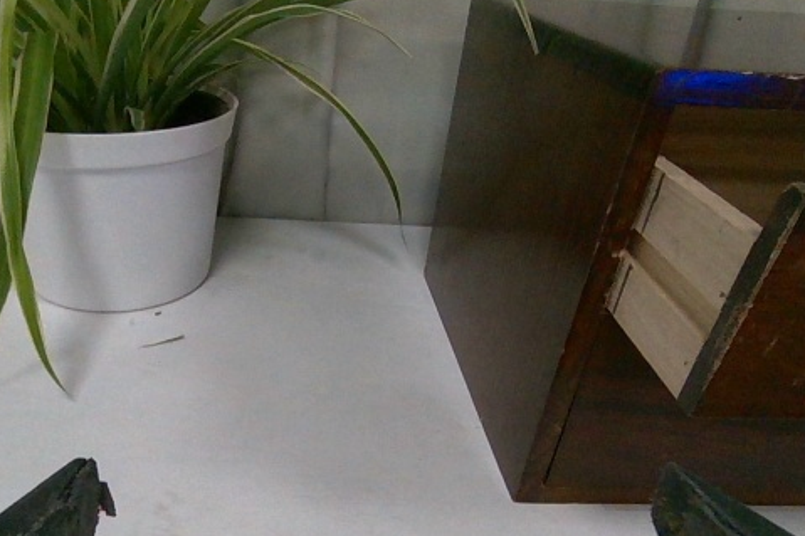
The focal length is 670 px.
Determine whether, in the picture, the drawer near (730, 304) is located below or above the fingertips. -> In the picture, the drawer near (730, 304) is above the fingertips.
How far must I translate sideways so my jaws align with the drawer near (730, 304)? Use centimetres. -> It's 12 cm to the right.
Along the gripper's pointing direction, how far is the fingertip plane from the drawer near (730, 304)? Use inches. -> Something like 4 in.
